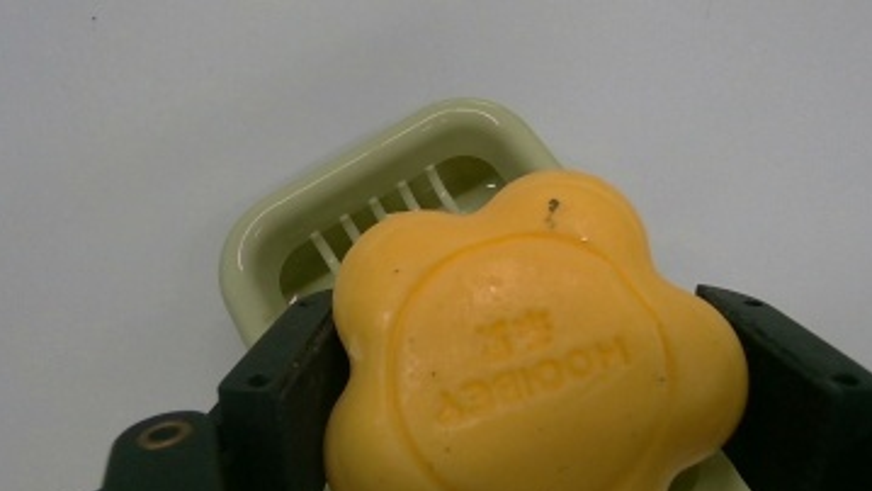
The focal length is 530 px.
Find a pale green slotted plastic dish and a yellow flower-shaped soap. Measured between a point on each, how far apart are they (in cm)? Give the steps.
Pale green slotted plastic dish: pixel (445, 156), depth ~ 13.9 cm
Yellow flower-shaped soap: pixel (547, 387), depth ~ 6.4 cm
Difference across the image ~ 5.0 cm
Depth difference = 13.9 - 6.4 = 7.5 cm
Distance = sqrt(difference across the image**2 + depth difference**2) = sqrt(5.0**2 + 7.5**2) = 9.0 cm
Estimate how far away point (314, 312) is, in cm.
8.6
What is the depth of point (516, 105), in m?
0.17
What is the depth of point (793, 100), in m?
0.17
